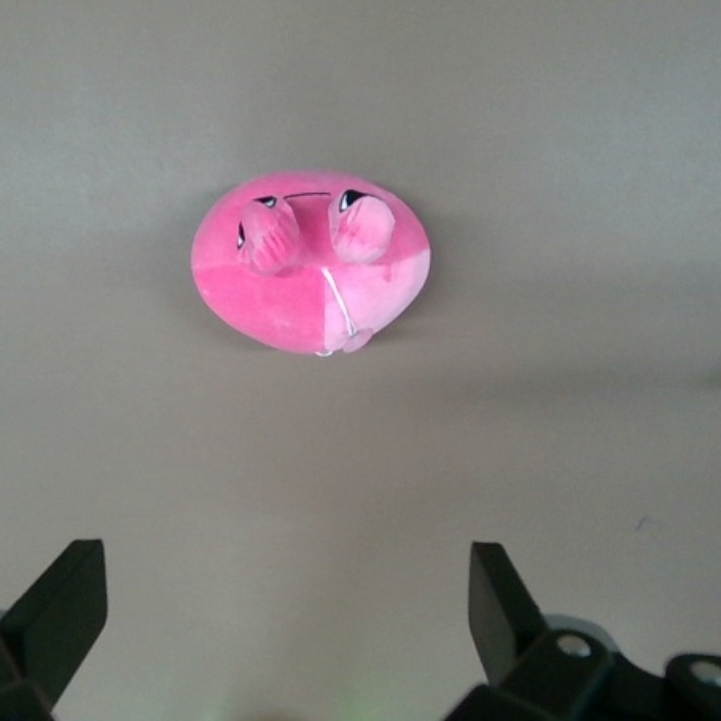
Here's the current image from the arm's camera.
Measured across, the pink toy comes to 17 centimetres.
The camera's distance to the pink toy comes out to 43 centimetres.
